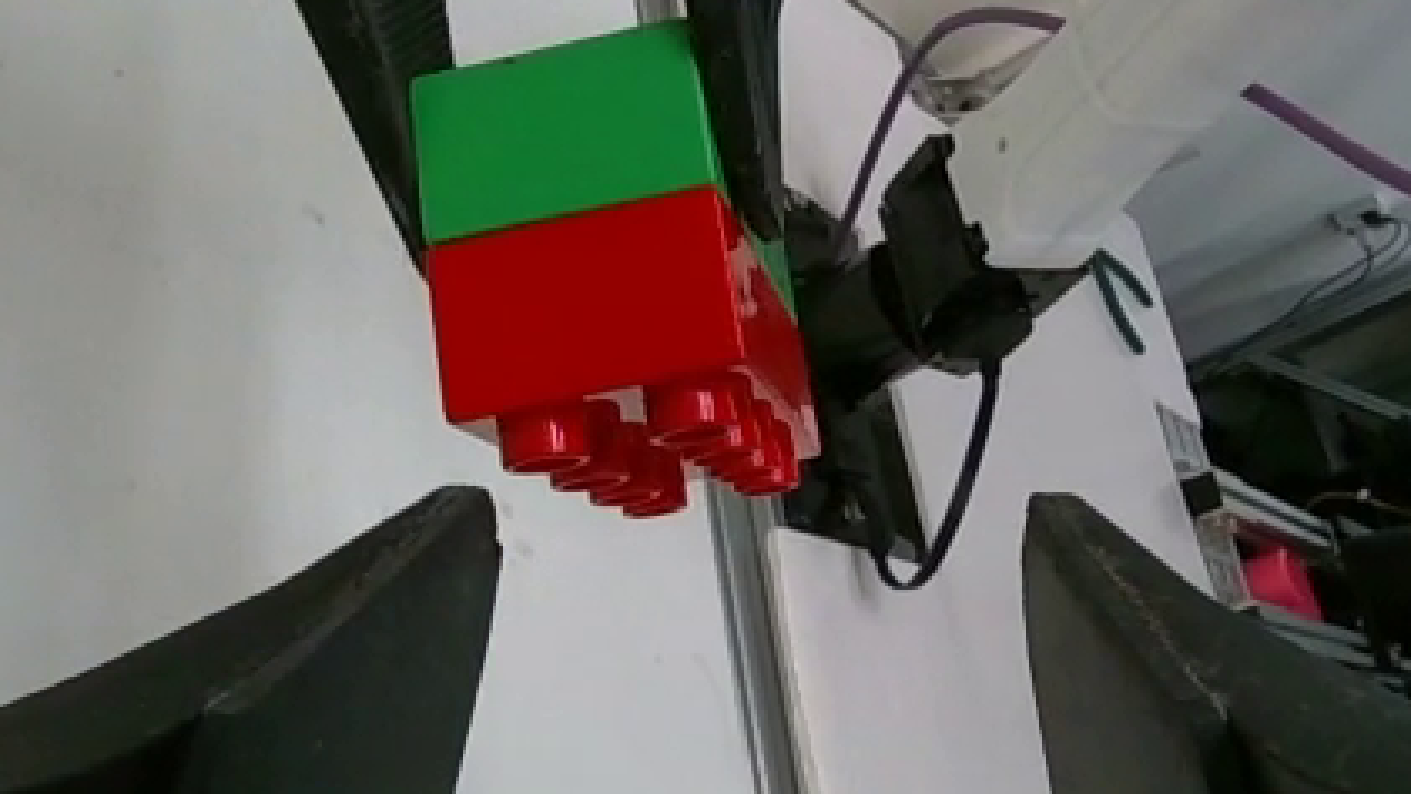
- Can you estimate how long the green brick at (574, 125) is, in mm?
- around 31 mm
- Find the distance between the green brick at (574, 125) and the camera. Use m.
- around 0.137 m
